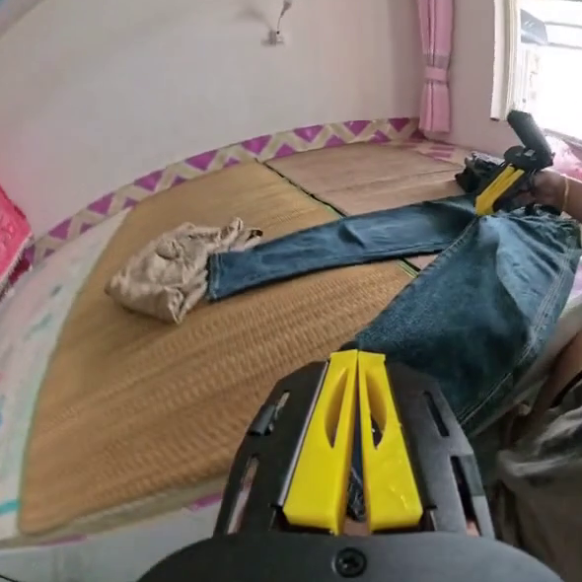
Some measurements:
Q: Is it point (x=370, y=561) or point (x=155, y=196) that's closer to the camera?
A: Point (x=370, y=561)
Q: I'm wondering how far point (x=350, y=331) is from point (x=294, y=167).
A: Roughly 169.7 cm
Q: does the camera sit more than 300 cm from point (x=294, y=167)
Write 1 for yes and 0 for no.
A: 0
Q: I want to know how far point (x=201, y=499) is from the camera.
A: Roughly 37.6 cm
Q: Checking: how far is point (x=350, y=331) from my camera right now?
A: Roughly 54.6 cm
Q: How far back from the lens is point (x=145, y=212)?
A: Roughly 190.7 cm
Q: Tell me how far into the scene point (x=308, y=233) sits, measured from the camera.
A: Roughly 93.3 cm
